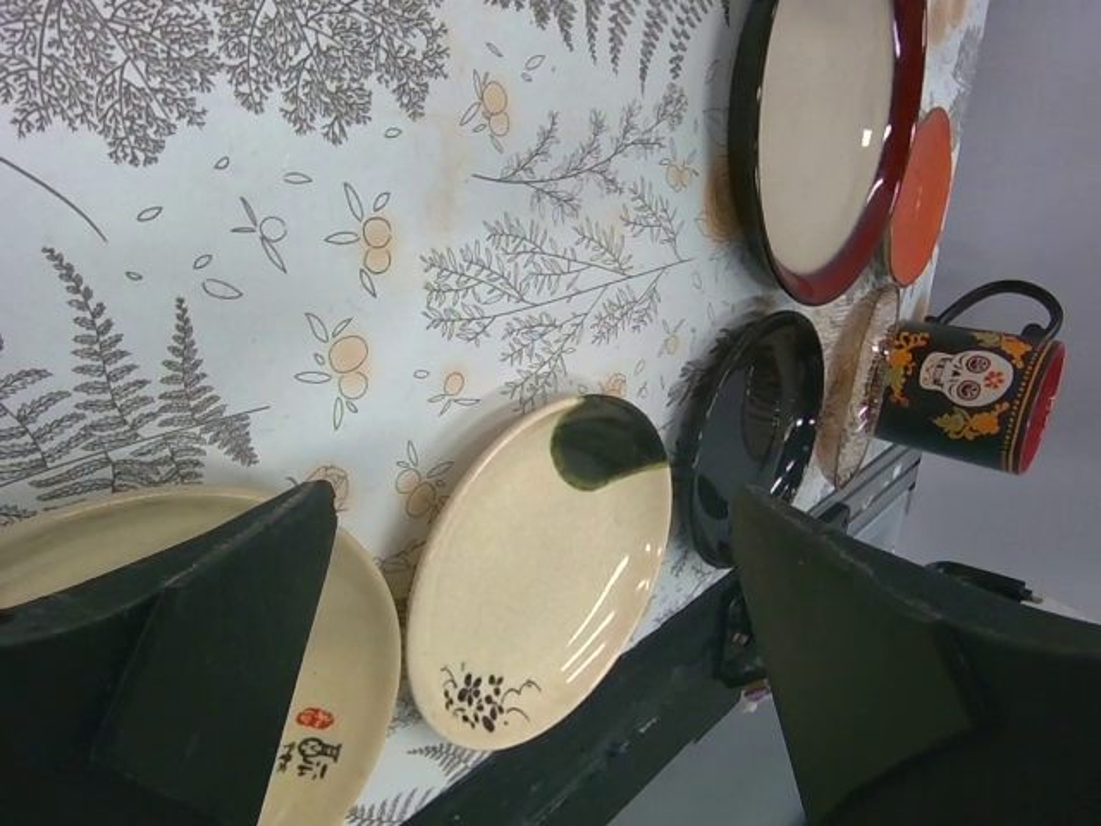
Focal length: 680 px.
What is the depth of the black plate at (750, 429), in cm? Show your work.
Actual size ≈ 14.5 cm
Opposite edges: (695, 548), (808, 322)
Size in pixels = √((808 - 695)² + (548 - 322)²) = 253 px
Depth = focal length × actual size / size in pixels = 680 × 14.5 / 253 = 39.0 cm
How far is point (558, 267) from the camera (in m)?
0.26
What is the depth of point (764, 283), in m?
0.38
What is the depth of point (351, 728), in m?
0.22
